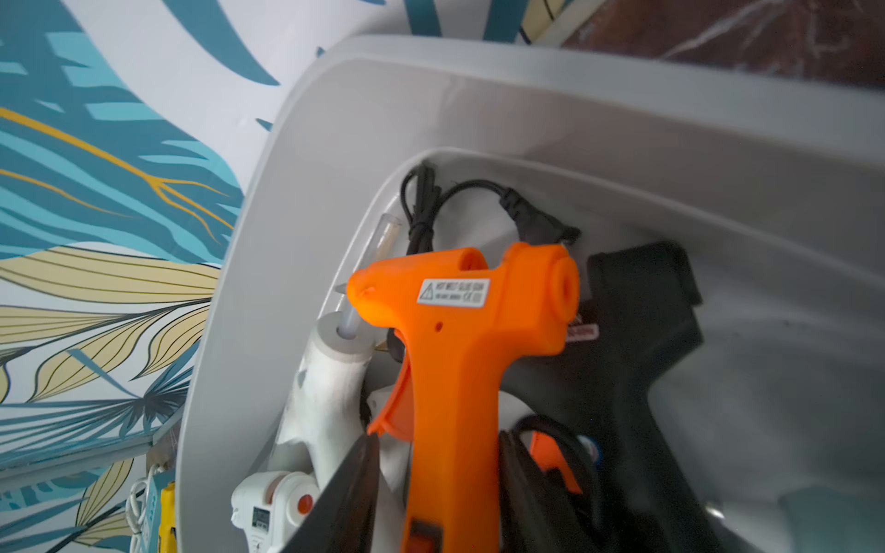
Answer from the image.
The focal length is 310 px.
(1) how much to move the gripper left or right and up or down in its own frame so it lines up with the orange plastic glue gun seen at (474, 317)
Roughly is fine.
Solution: Right by 0.01 m; up by 0.04 m.
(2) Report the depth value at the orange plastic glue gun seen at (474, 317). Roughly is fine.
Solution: Approximately 0.08 m.
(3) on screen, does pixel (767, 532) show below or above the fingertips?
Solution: Below.
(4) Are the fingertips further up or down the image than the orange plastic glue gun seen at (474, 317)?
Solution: Down.
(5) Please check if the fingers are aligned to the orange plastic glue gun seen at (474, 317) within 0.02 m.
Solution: No.
